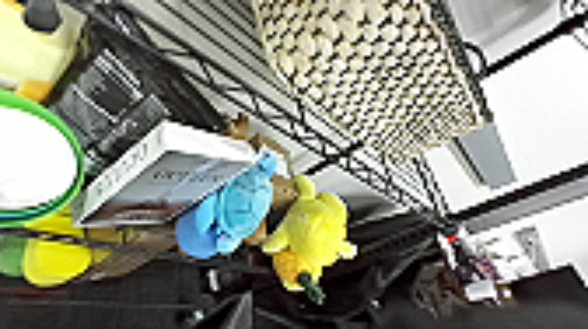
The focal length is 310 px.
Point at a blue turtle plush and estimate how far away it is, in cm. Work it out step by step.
Position in the image: (211, 229)
Edges: (184, 251), (272, 182)
Size in the image = sqrt((272 - 184)^2 + (251 - 182)^2) = 112 px
Physical size: about 22.4 cm
Distance = focal length * physical size / size in the image = 310 * 22.4 / 112 = 62.0 cm
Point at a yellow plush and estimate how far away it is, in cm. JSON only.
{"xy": [306, 243], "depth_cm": 78.0}
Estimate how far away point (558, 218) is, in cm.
224.1
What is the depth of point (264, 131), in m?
0.951
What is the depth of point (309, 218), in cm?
78.8
